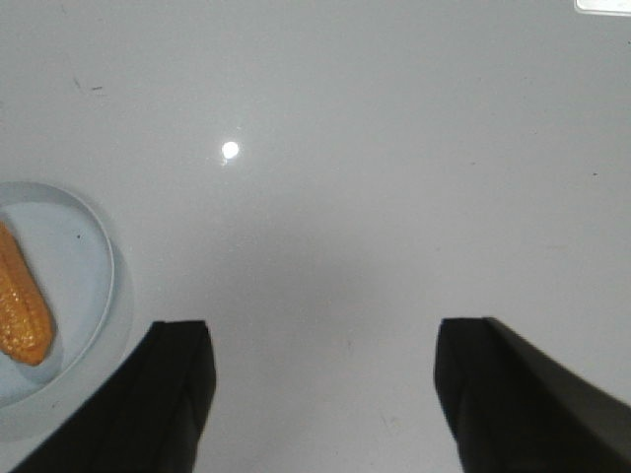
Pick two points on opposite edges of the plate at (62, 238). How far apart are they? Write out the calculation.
Real size ≈ 15.7 cm
Edge pixels: (57, 187), (57, 378)
Apparent size = 378 − 187 = 191 px
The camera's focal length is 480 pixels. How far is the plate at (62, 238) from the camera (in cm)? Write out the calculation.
Distance from the camera = focal length × real size / apparent size = 480 × 15.7 / 191 = 39.5 cm
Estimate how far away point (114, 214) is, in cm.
41.5
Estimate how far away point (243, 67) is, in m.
0.46
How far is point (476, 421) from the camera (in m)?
0.09
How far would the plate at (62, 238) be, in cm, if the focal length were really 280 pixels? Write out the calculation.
Distance from the camera = focal length × real size / apparent size = 280 × 15.7 / 191 = 23.0 cm
